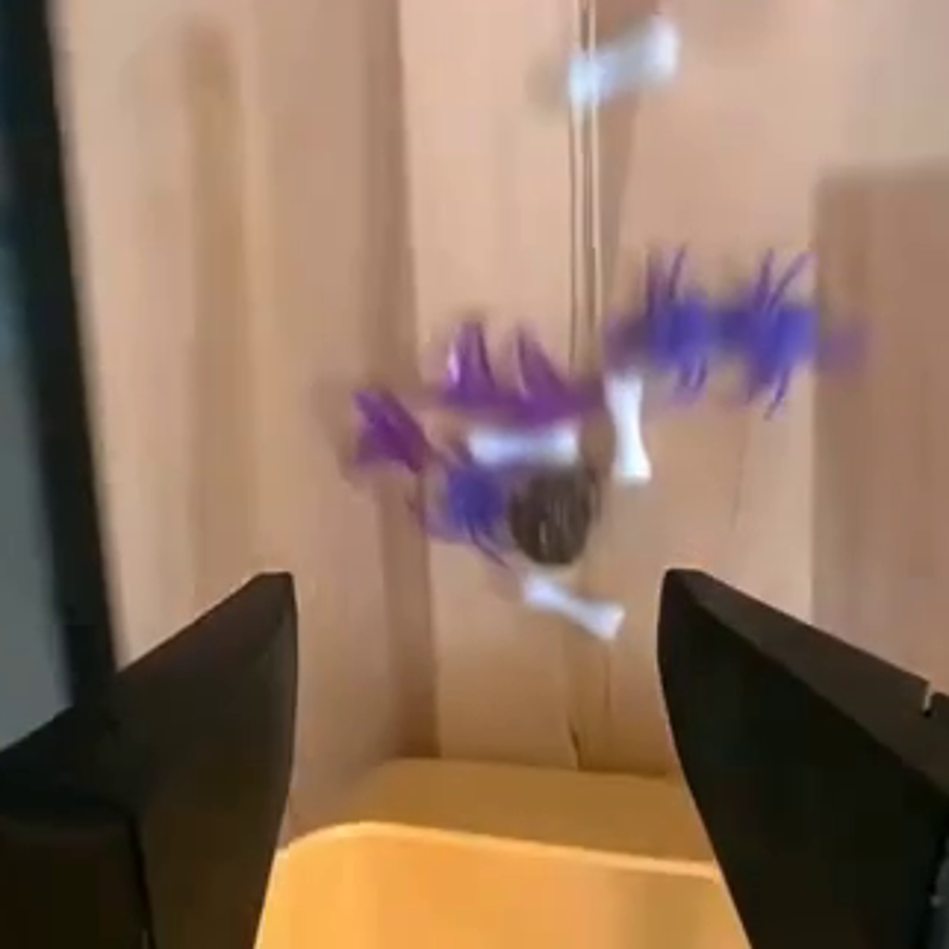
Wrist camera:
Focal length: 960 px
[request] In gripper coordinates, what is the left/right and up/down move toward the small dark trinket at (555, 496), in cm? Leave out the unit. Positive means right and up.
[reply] (2.5, -3.3)
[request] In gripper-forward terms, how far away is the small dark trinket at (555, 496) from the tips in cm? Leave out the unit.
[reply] 10.8
